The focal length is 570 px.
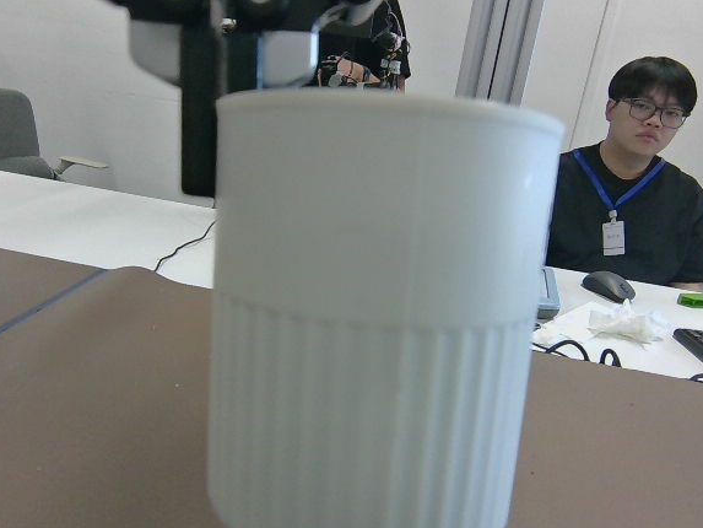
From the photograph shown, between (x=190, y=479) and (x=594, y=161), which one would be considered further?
(x=594, y=161)

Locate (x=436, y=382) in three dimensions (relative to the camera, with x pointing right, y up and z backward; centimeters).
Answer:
(1.5, -2.1, -10.2)

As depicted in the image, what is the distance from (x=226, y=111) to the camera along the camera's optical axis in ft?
0.36

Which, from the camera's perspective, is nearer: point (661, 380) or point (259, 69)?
point (259, 69)

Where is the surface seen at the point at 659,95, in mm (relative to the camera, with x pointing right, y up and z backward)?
(726, 398, -1345)

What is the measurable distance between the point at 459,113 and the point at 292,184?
0.099ft

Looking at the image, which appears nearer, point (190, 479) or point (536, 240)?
point (536, 240)

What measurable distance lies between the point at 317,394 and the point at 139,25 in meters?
0.09

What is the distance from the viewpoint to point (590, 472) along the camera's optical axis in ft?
1.43

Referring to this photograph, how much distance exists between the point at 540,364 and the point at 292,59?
541 millimetres

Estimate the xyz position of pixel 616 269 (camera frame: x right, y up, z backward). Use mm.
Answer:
(674, -14, -1455)

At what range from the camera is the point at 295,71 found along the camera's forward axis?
0.410 ft

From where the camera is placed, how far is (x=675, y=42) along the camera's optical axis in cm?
220.6

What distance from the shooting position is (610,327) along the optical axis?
961mm

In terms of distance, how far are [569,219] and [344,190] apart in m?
1.51

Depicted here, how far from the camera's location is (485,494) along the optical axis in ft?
0.37

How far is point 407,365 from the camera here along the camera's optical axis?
0.328 ft

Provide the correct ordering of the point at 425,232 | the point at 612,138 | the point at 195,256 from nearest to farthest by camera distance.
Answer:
the point at 425,232 < the point at 195,256 < the point at 612,138

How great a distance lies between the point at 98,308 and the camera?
1.892 feet

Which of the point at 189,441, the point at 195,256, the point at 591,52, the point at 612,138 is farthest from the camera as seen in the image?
the point at 591,52

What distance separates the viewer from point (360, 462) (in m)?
0.10

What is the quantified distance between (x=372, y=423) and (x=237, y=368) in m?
0.03

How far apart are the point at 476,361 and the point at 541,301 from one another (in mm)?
934
